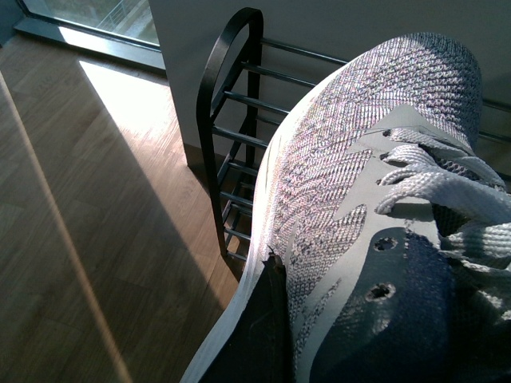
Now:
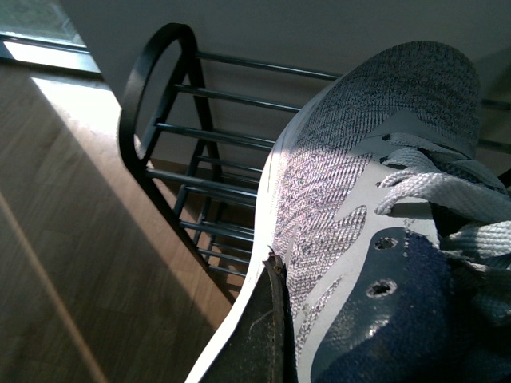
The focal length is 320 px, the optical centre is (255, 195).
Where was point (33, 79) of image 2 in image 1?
[80, 63]
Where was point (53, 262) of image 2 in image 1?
[79, 230]
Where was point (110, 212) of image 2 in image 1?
[138, 191]
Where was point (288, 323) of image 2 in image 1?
on the gripper
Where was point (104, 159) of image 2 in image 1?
[137, 142]
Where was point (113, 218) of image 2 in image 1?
[140, 197]
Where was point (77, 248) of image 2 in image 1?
[103, 220]
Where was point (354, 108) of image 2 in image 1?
moved
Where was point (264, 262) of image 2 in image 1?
on the gripper
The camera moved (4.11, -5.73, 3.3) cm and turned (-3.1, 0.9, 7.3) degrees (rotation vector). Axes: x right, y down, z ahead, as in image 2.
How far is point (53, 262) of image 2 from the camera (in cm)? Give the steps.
Same point in image 1: (79, 230)
Lens distortion: small
Corrected for the turn = (79, 230) rotated by (3.1, -0.9, -7.3) degrees = (78, 235)
Parallax in y = 235 - 262 = -27 px
Pixels from centre = 235 - 195 = 40 px
Depth = (focal length · move down - pixels from centre · move ahead) / parallax = (320 · (-5.73) - 40 · 3.3) / (-27) = (-1833.6 - 132) / (-27) = -1965.6 / (-27) = 72.8 cm
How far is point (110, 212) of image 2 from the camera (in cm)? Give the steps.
Same point in image 1: (138, 191)
Lens distortion: small
Corrected for the turn = (138, 191) rotated by (3.1, -0.9, -7.3) degrees = (132, 189)
Parallax in y = 189 - 212 = -23 px
Pixels from centre = 189 - 195 = -6 px
Depth = (focal length · move down - pixels from centre · move ahead) / parallax = (320 · (-5.73) - (-6) · 3.3) / (-23) = (-1833.6 - (-19.8)) / (-23) = -1813.8 / (-23) = 78.9 cm
